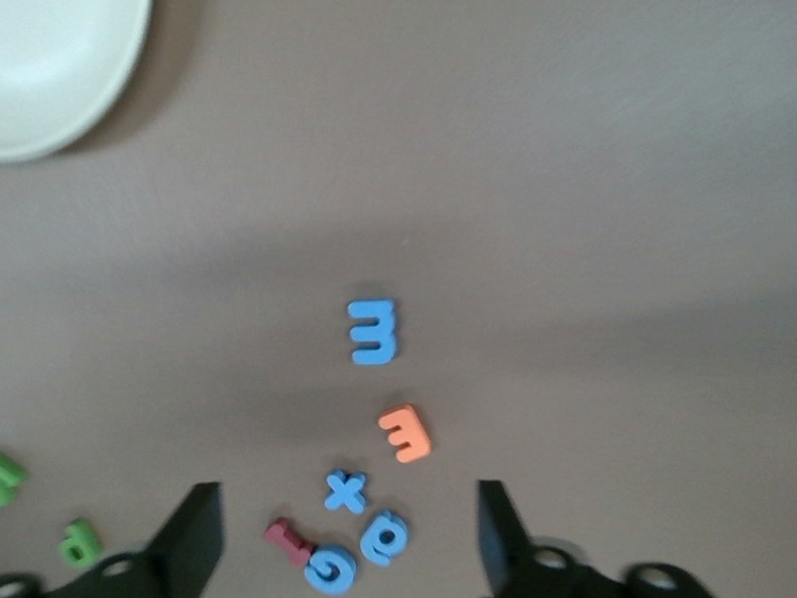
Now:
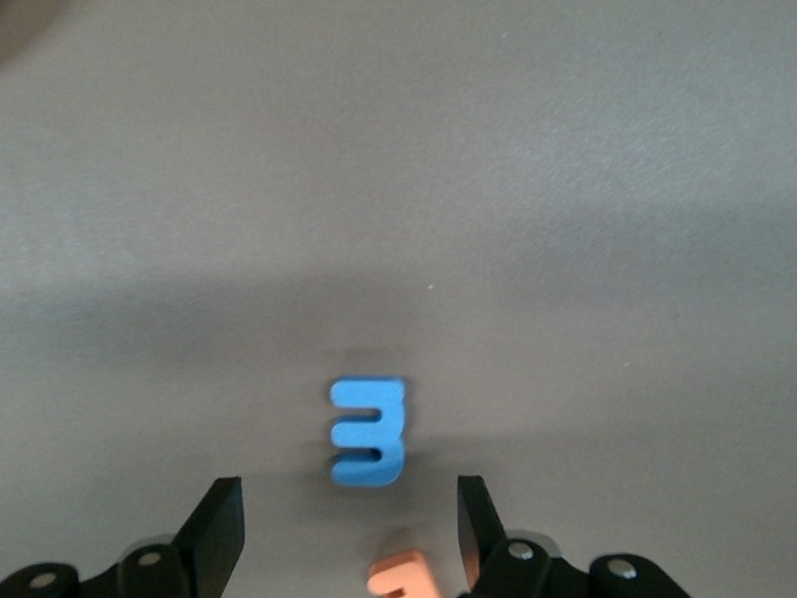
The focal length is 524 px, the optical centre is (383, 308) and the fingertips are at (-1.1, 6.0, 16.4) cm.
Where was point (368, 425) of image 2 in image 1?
[372, 328]
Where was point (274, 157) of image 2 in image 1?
[328, 147]
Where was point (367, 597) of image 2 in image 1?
[380, 433]
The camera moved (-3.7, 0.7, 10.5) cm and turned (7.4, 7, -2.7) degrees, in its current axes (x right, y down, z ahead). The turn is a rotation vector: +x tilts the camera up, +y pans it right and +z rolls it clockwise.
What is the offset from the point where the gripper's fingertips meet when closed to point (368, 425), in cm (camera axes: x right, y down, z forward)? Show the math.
In image 1: (372, 328)
Lens distortion: small
With the camera's turn undone = (372, 328) rotated by (-7.4, -7, 2.7) degrees = (304, 395)
Parallax in x = 304 − 368 = -64 px
Pixels from centre = 304 − 383 = -79 px
Depth = (focal length × move right − pixels from centre × move ahead) / parallax = (524 × (-3.7) − (-79) × 10.5) / (-64) = (-1938.8 − (-829.5)) / (-64) = -1109.3 / (-64) = 17.3 cm
Right of the camera = (x − centre x) × depth / focal length = (368 − 383) × 17.3 / 524 = -0.5 cm
Down from the camera = (y − centre y) × depth / focal length = (425 − 308) × 17.3 / 524 = 3.9 cm
From the fingertips = (right, down, depth) − fingertips = (-0.5, 3.9, 17.3) − (-1.1, 6.0, 16.4) = (0.6, -2.1, 0.9) cm
Between the fingers? no
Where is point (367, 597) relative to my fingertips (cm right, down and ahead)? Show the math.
In image 1: (380, 433)
Lens distortion: small
With the camera's turn undone = (380, 433) rotated by (-7.4, -7, 2.7) degrees = (306, 507)
Parallax in y = 507 − 597 = -90 px
Pixels from centre = 507 − 308 = 199 px
Depth = (focal length × move down − pixels from centre × move ahead) / parallax = (524 × 0.7 − 199 × 10.5) / (-90) = (366.8 − 2089.5) / (-90) = -1722.7 / (-90) = 19.1 cm
Right of the camera = (x − centre x) × depth / focal length = (367 − 383) × 19.1 / 524 = -0.6 cm
Down from the camera = (y − centre y) × depth / focal length = (597 − 308) × 19.1 / 524 = 10.5 cm
From the fingertips = (right, down, depth) − fingertips = (-0.6, 10.5, 19.1) − (-1.1, 6.0, 16.4) = (0.5, 4.5, 2.7) cm
Between the fingers? no
